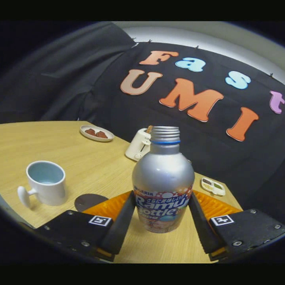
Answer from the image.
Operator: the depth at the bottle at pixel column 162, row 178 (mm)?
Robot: Its depth is about 106 millimeters.
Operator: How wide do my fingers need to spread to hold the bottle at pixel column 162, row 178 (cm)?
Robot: That'd be about 6.0 centimeters.
